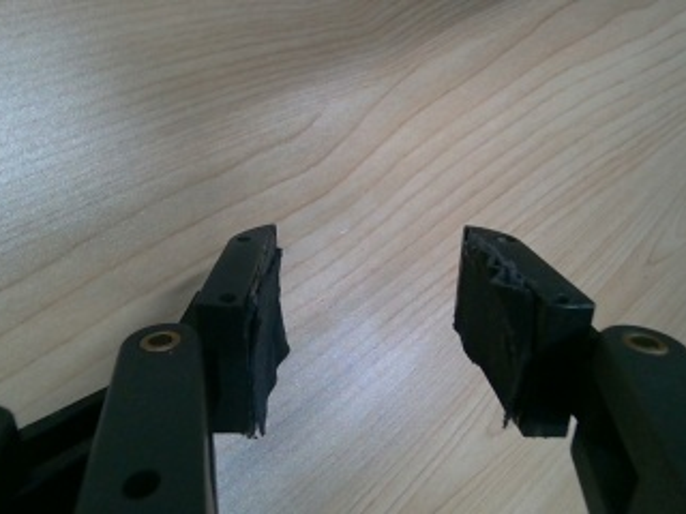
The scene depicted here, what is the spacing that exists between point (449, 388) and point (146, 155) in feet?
0.402

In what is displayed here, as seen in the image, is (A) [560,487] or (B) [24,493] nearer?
(B) [24,493]

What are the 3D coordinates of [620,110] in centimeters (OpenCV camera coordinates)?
(12.7, -6.8, 21.8)

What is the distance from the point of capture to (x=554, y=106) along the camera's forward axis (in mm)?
193

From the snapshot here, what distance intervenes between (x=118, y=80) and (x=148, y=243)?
0.039 metres

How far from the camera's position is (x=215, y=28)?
12.0cm

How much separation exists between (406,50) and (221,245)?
3.50 inches

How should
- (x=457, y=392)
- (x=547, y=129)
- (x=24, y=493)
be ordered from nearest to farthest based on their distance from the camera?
(x=24, y=493), (x=457, y=392), (x=547, y=129)

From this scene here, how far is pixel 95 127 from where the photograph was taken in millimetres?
106

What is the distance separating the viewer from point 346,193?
0.142 metres

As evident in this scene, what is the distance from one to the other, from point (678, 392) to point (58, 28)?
0.135m

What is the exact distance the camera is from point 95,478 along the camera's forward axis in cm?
4.8

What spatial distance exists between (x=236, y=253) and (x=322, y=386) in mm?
63

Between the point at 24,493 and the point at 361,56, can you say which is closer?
the point at 24,493

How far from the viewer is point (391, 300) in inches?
5.94

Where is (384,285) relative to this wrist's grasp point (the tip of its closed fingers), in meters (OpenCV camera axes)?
(0.008, 0.007, 0.038)

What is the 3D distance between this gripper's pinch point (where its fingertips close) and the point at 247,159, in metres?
0.044

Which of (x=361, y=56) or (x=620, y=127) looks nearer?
(x=361, y=56)

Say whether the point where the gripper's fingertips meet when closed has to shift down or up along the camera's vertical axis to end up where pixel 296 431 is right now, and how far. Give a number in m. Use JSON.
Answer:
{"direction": "down", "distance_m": 0.048}

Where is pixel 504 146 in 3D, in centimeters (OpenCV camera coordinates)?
(6.1, -4.2, 17.8)

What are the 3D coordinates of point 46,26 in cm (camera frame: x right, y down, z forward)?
(-6.6, -5.2, 10.1)

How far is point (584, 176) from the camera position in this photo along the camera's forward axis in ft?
0.669

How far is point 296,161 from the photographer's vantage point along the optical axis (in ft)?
0.436

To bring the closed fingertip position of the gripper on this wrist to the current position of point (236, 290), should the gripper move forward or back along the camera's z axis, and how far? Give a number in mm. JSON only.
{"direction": "back", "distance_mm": 34}

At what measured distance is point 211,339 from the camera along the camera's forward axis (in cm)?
7.5

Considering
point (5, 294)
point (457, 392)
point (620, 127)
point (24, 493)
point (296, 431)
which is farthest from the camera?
point (620, 127)
